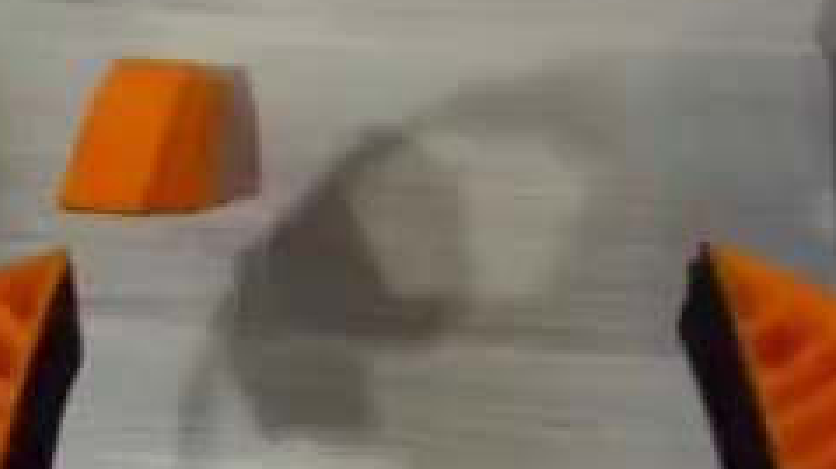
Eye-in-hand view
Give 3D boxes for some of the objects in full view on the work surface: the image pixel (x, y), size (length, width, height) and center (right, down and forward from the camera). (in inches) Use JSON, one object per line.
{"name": "orange plastic block", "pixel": [152, 134], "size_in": [1.5, 1.0, 3.4], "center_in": [-2.6, -1.0, 12.9]}

